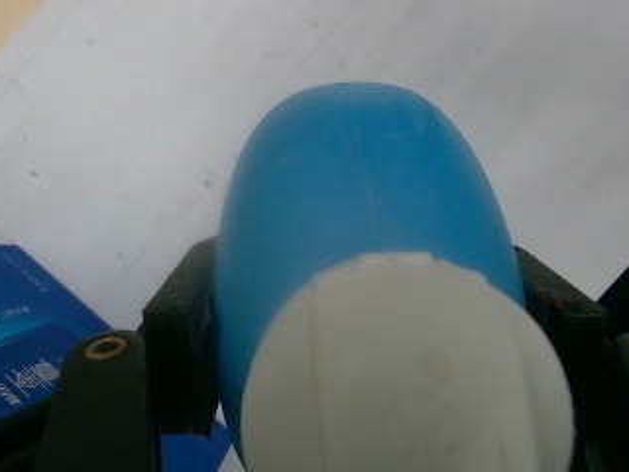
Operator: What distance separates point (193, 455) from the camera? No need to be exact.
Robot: 310 mm.
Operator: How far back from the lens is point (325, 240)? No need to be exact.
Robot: 70 mm.
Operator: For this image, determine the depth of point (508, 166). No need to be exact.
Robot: 339 mm.
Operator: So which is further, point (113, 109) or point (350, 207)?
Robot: Point (113, 109).
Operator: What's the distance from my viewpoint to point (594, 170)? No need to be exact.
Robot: 336 mm.
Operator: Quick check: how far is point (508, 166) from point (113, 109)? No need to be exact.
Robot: 326 mm.
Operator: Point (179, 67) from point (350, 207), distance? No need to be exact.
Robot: 331 mm.
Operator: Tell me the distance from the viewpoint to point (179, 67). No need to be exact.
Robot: 350 mm.
